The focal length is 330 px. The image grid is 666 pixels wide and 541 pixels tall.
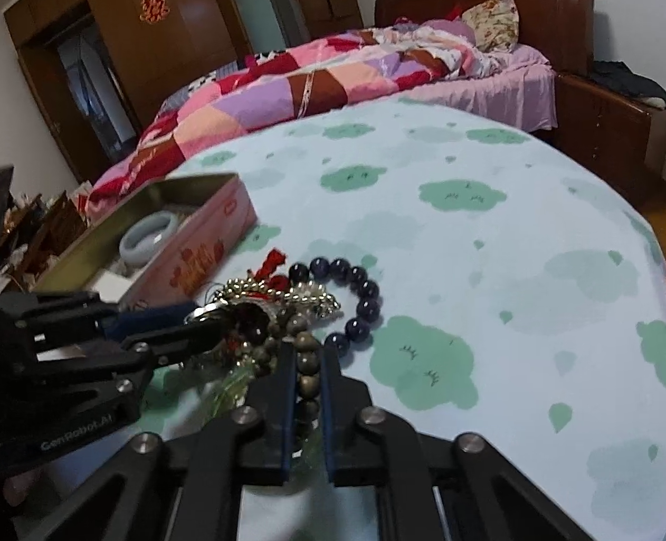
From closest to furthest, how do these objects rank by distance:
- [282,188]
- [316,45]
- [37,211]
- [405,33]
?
[282,188] < [316,45] < [405,33] < [37,211]

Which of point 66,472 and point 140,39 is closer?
point 66,472

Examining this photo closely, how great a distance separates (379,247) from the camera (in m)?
0.22

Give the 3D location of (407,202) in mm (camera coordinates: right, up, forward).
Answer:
(60, 54, 251)

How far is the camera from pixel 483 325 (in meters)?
0.15

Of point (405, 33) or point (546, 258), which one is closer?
point (546, 258)

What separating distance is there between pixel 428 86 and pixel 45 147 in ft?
10.65

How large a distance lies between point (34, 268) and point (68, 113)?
7.844 feet

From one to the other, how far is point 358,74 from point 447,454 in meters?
1.18

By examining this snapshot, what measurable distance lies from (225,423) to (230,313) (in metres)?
0.10

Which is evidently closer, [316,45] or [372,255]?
[372,255]

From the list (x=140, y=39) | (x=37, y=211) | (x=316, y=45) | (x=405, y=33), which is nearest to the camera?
(x=316, y=45)

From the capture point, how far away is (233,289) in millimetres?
187

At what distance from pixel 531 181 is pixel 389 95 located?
0.93 metres

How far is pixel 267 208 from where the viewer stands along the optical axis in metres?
0.30

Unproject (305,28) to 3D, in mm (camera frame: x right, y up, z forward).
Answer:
(-213, 2461, 2606)

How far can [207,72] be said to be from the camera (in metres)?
2.62

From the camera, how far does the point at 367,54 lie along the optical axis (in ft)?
3.62

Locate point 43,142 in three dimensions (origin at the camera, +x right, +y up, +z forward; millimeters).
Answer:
(-2704, 1245, 1947)

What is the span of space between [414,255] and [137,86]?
344.9cm

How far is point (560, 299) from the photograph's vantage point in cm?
14.7

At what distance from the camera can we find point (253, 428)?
0.238 ft

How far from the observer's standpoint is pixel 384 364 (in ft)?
0.51
